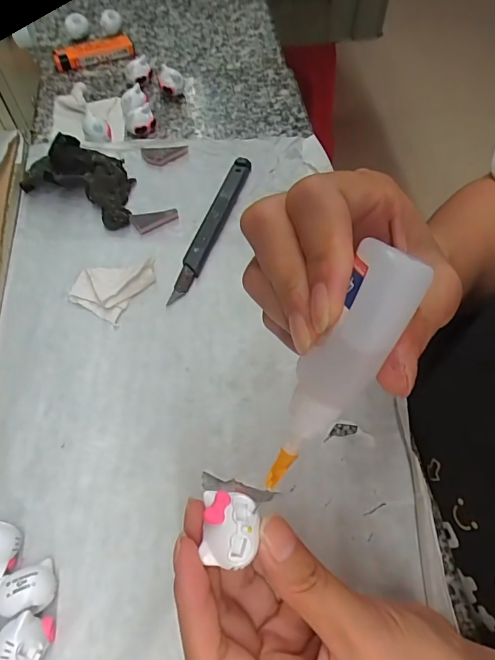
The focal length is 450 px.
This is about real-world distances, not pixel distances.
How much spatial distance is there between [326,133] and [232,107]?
109.0 centimetres

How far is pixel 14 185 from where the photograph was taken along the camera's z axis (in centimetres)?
34.6

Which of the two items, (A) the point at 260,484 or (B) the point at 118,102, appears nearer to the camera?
(A) the point at 260,484

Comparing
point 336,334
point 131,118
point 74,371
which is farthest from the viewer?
point 131,118

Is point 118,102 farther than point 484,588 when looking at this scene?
Yes

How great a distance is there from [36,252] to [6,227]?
0.086ft

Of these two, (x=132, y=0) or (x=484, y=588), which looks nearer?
(x=484, y=588)

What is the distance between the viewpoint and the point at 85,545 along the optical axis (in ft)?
0.766

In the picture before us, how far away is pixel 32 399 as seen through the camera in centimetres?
27.2

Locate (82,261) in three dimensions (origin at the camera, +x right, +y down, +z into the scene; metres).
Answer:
(-0.120, -0.050, 0.325)

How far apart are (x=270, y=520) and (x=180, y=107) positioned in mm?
381

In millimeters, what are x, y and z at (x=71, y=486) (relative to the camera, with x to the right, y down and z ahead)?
(-97, 86, 246)

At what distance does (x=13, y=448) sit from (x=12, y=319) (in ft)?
0.289

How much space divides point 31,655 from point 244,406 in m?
0.153

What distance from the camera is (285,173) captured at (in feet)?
1.226

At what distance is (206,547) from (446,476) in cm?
15.1

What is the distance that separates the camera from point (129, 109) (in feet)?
1.281

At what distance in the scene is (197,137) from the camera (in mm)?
395

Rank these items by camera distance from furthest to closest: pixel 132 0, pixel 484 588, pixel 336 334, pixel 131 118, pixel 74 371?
pixel 132 0
pixel 131 118
pixel 74 371
pixel 484 588
pixel 336 334

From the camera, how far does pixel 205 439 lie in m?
0.261

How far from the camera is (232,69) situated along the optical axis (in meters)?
0.453

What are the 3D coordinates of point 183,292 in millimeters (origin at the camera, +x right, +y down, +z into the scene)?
(-44, -26, 310)

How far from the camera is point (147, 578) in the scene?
0.227 metres
